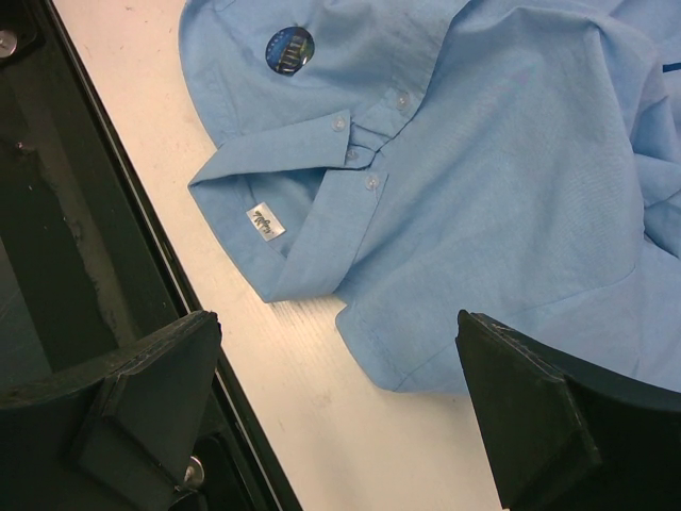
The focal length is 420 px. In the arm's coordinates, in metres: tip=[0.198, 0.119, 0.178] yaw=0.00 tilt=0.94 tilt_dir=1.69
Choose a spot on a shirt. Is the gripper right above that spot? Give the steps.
Shirt: pixel (479, 160)
Where the gripper would land: (364, 293)
Offset right in the picture ≈ 0.073 m
Offset up in the picture ≈ 0.085 m
Picture right, in the arm's axes = (cos(yaw), sin(yaw)) = (cos(0.00), sin(0.00)) = (1.000, 0.000)
Picture up, in the arm's axes = (-sin(yaw), cos(yaw)) = (0.000, 1.000)
Move = offset right × picture right + offset up × picture up = 0.073 × (1.000, 0.000) + 0.085 × (0.000, 1.000) = (0.073, 0.085) m
New position = tip + move = (0.198, 0.119) + (0.073, 0.085) = (0.271, 0.204) m
Length of the move = √(0.073² + 0.085²) = 0.112 m
Lined up (within 0.02 m)? 0.112 ≥ 0.02, so no
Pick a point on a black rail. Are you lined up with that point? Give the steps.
Black rail: pixel (64, 213)
Where the gripper would land: (364, 293)
Offset right in the picture ≈ -0.286 m
Offset up in the picture ≈ 0.070 m
Picture right, in the arm's axes = (cos(yaw), sin(yaw)) = (cos(0.00), sin(0.00)) = (1.000, 0.000)
Picture up, in the arm's axes = (-sin(yaw), cos(yaw)) = (0.000, 1.000)
Move = offset right × picture right + offset up × picture up = -0.286 × (1.000, 0.000) + 0.070 × (0.000, 1.000) = (-0.286, 0.070) m
New position = tip + move = (0.198, 0.119) + (-0.286, 0.070) = (-0.088, 0.189) m
Length of the move = √((-0.286)² + 0.070²) = 0.294 m
Lined up (within 0.02 m)? 0.294 ≥ 0.02, so no
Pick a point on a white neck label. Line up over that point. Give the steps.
White neck label: pixel (266, 221)
Where the gripper would land: (364, 293)
Offset right in the picture ≈ -0.085 m
Offset up in the picture ≈ 0.057 m
Picture right, in the arm's axes = (cos(yaw), sin(yaw)) = (cos(0.00), sin(0.00)) = (1.000, 0.000)
Picture up, in the arm's axes = (-sin(yaw), cos(yaw)) = (0.000, 1.000)
Move = offset right × picture right + offset up × picture up = -0.085 × (1.000, 0.000) + 0.057 × (0.000, 1.000) = (-0.085, 0.057) m
New position = tip + move = (0.198, 0.119) + (-0.085, 0.057) = (0.113, 0.176) m
Length of the move = √((-0.085)² + 0.057²) = 0.102 m
Lined up already (within 0.02 m)? 0.102 ≥ 0.02, so no
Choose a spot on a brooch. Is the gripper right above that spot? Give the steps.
Brooch: pixel (291, 48)
Where the gripper would land: (364, 293)
Offset right in the picture ≈ -0.067 m
Offset up in the picture ≈ 0.204 m
Picture right, in the arm's axes = (cos(yaw), sin(yaw)) = (cos(0.00), sin(0.00)) = (1.000, 0.000)
Picture up, in the arm's axes = (-sin(yaw), cos(yaw)) = (0.000, 1.000)
Move = offset right × picture right + offset up × picture up = -0.067 × (1.000, 0.000) + 0.204 × (0.000, 1.000) = (-0.067, 0.204) m
New position = tip + move = (0.198, 0.119) + (-0.067, 0.204) = (0.131, 0.323) m
Length of the move = √((-0.067)² + 0.204²) = 0.215 m
Lined up (within 0.02 m)? 0.215 ≥ 0.02, so no
